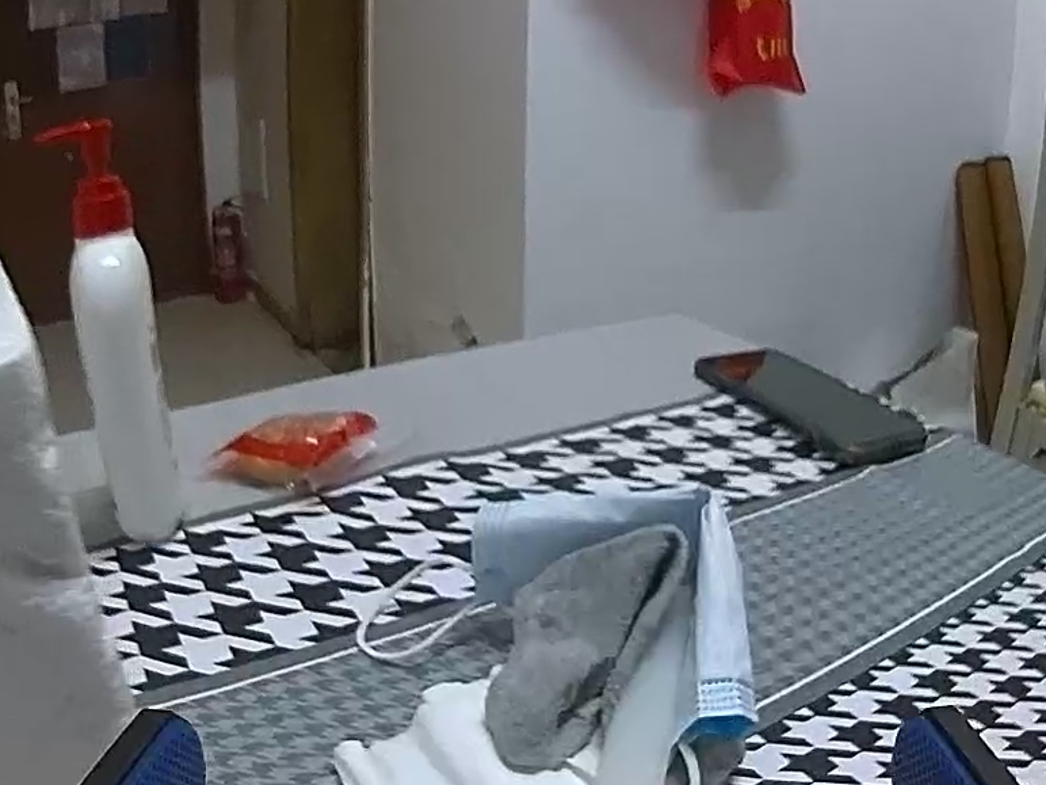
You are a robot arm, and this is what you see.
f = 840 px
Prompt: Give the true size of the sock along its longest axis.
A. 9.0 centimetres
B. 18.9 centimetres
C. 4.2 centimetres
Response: A

